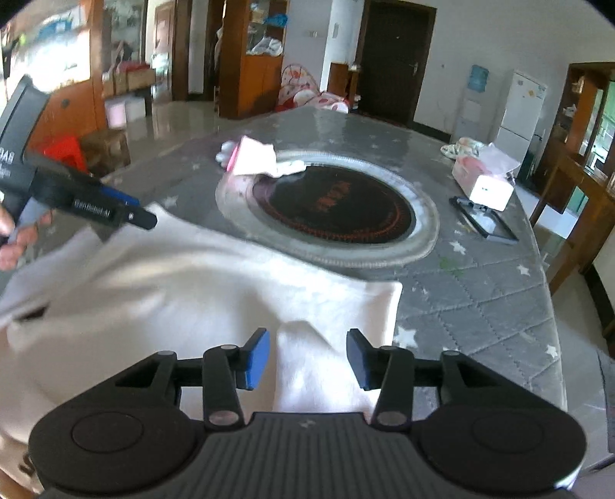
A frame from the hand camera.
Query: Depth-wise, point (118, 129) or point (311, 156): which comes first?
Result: point (311, 156)
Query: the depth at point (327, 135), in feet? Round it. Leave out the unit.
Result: 2
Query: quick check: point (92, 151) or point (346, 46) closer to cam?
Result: point (92, 151)
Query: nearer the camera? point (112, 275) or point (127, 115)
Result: point (112, 275)
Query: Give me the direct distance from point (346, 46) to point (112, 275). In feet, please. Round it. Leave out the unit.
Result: 14
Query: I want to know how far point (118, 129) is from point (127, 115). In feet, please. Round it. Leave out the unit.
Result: 7
